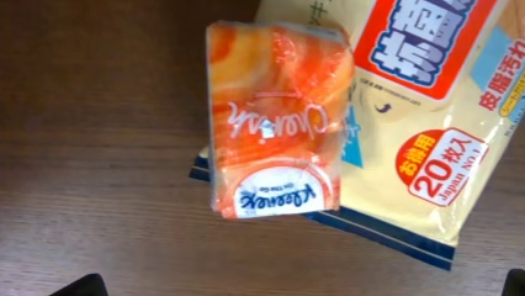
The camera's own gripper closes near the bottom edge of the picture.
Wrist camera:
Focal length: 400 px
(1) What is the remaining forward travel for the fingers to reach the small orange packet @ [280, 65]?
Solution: 7.2 cm
